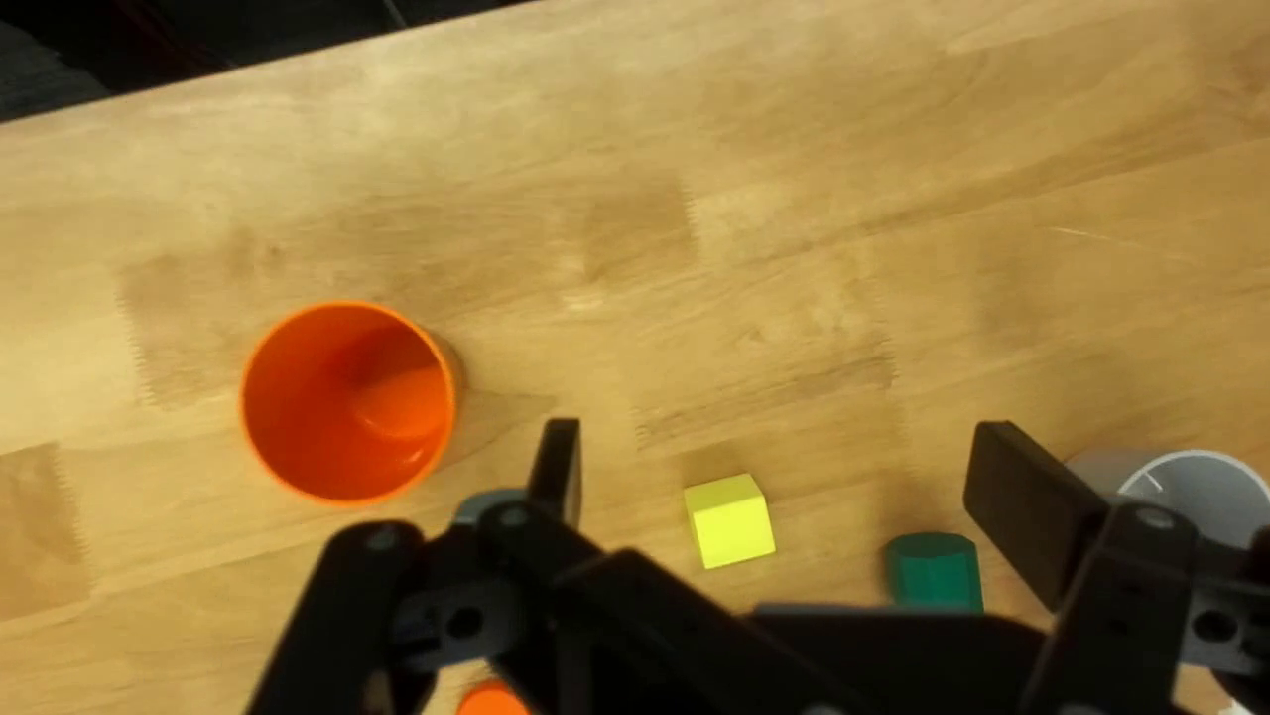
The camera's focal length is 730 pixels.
In the picture, if the yellow cube @ (733, 524) slid a little to the left, would the sideways gap between the yellow cube @ (733, 524) and the green block @ (935, 572) widen?
yes

Would a robot be mistaken if it reported that the green block @ (935, 572) appears right of the yellow cube @ (733, 524) in the camera image?
no

